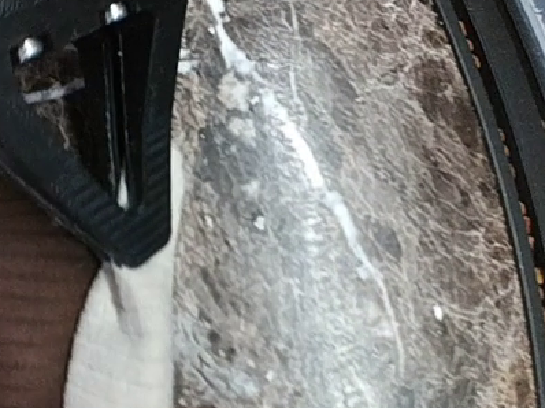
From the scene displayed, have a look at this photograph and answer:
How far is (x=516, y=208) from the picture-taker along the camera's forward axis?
0.175 metres

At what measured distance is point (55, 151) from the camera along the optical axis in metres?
0.089

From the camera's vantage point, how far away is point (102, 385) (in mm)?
116

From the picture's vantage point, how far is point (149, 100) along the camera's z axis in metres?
0.107

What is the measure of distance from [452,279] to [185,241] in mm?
95

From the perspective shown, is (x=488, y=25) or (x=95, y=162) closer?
(x=95, y=162)

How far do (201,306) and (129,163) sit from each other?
49 millimetres

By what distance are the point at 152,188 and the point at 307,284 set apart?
0.060m

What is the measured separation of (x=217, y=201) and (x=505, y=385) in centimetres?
13.0

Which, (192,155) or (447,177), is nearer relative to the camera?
(192,155)

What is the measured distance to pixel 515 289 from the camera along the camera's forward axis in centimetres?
16.8

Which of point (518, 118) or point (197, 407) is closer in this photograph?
point (197, 407)

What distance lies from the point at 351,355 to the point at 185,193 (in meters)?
0.074

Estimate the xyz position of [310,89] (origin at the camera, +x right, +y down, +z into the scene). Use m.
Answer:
(0.014, -0.040, 0.163)

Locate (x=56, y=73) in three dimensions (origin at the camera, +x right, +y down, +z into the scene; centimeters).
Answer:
(-7.2, -4.4, 14.2)

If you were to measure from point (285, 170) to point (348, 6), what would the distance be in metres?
0.076

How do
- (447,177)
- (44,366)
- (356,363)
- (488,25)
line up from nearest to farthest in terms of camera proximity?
(44,366) < (356,363) < (447,177) < (488,25)

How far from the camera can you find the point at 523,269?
0.559ft

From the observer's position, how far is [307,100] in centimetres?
16.2

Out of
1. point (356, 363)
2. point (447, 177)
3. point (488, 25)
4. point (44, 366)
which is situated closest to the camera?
point (44, 366)

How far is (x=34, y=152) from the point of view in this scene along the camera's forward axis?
84mm

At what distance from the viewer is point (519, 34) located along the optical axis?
0.198m

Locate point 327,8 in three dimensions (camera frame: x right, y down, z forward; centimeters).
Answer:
(2.2, -7.6, 17.3)
